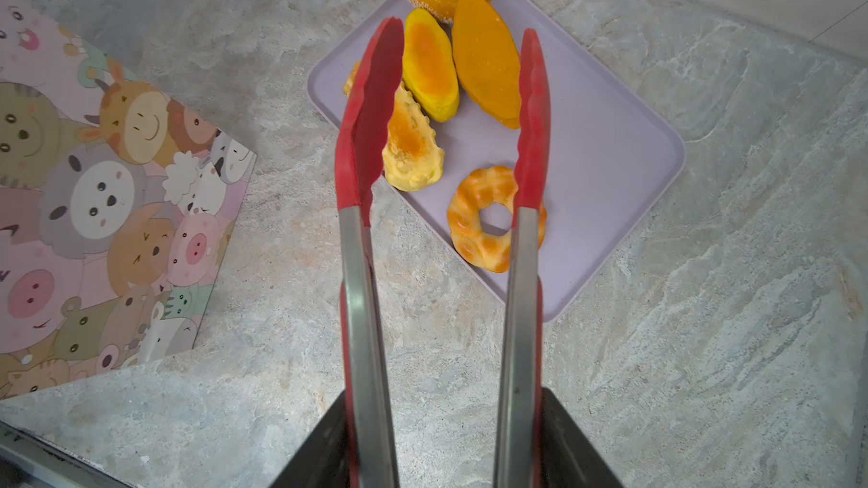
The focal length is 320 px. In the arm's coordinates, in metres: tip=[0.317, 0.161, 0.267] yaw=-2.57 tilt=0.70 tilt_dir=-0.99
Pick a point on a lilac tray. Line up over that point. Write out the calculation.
Lilac tray: pixel (615, 147)
Where the gripper would land: (443, 332)
Offset right in the picture ≈ 0.200 m
Offset up in the picture ≈ 0.190 m
Picture right, in the arm's axes = (cos(yaw), sin(yaw)) = (cos(-2.57), sin(-2.57)) = (-0.841, -0.541)
Picture up, in the arm's axes = (-sin(yaw), cos(yaw)) = (0.541, -0.841)
Move = offset right × picture right + offset up × picture up = 0.200 × (-0.841, -0.541) + 0.190 × (0.541, -0.841) = (-0.065, -0.268) m
Goal = tip + move = (0.317, 0.161) + (-0.065, -0.268) = (0.252, -0.107) m
Length of the move = √((-0.065)² + (-0.268)²) = 0.276 m
Lined up before the move (within 0.02 m)? 0.276 ≥ 0.02, so no
